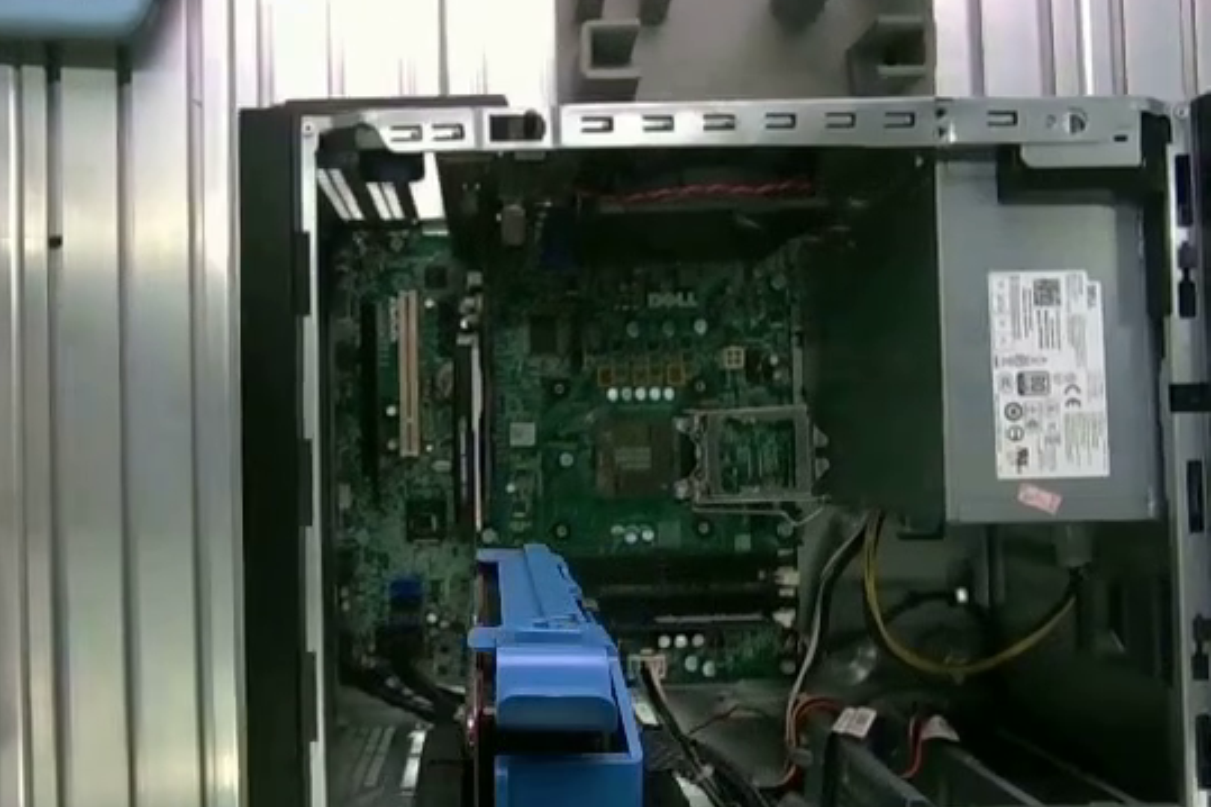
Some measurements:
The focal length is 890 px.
Whats the length of the power supply label seen at (1048,338)
I need it in metres.
~0.077 metres
